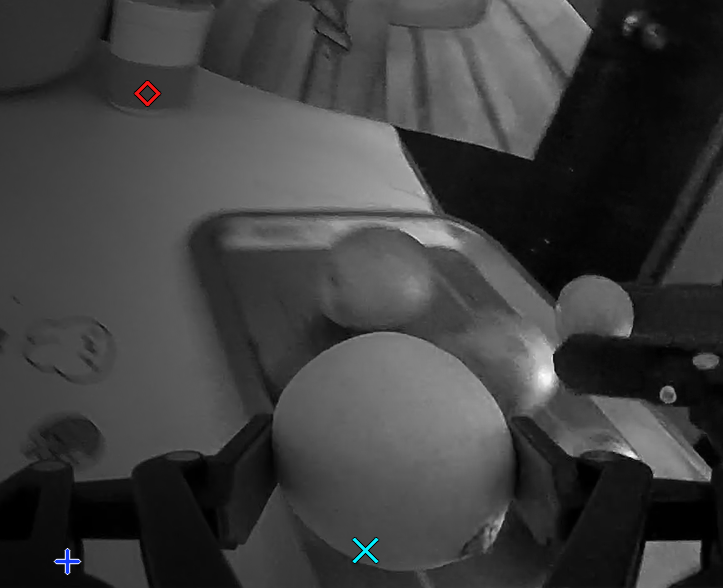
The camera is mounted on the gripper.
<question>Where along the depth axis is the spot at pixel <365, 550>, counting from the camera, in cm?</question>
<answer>12.8 cm</answer>
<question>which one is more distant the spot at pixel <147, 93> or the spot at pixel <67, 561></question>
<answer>the spot at pixel <147, 93></answer>
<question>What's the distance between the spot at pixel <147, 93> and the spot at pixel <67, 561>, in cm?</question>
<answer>44.8 cm</answer>
